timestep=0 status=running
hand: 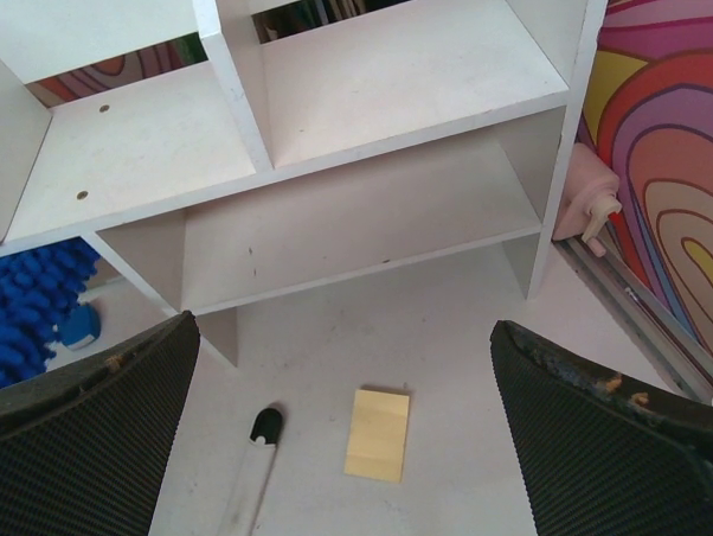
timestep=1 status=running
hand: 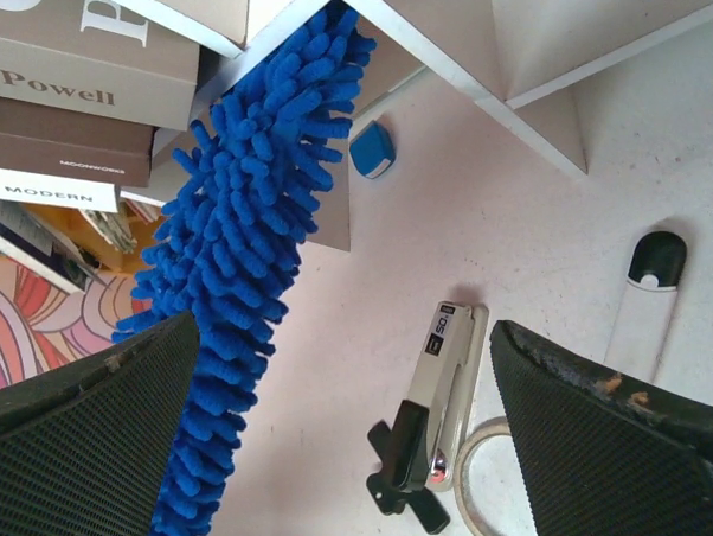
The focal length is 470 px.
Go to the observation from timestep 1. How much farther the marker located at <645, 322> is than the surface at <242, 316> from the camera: 3.1 in.
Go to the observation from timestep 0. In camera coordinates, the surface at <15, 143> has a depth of 13.1 in.
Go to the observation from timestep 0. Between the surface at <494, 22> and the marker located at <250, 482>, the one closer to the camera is the surface at <494, 22>.
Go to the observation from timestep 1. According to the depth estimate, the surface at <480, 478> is 14.0 in from the camera.
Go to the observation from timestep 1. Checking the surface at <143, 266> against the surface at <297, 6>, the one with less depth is the surface at <297, 6>.
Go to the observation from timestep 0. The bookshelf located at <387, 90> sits 12.1 in from the camera.
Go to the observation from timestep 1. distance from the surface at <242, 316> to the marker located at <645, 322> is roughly 9.4 in
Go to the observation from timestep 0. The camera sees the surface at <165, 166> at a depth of 12.2 in.
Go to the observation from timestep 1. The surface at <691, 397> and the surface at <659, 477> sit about 10.1 in from each other.
